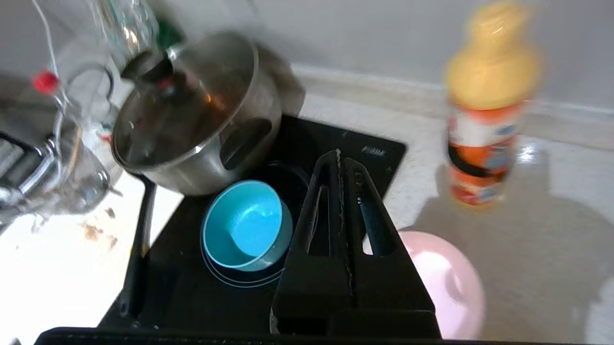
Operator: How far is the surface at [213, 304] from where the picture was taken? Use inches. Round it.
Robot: about 16 inches
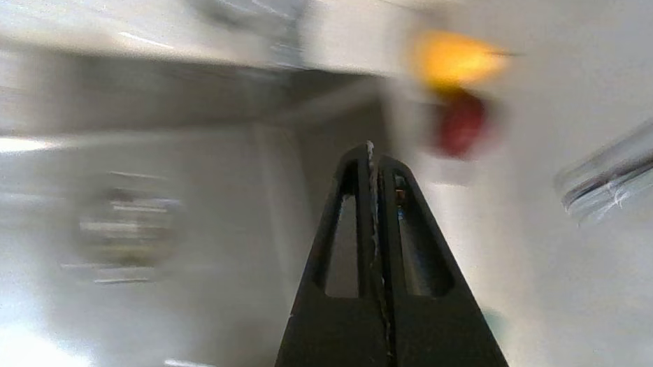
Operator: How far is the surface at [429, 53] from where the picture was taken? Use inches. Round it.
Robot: about 23 inches
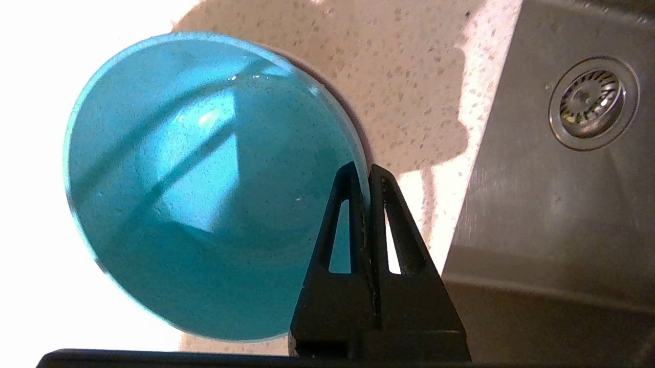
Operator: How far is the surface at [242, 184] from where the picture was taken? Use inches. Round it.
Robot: about 7 inches
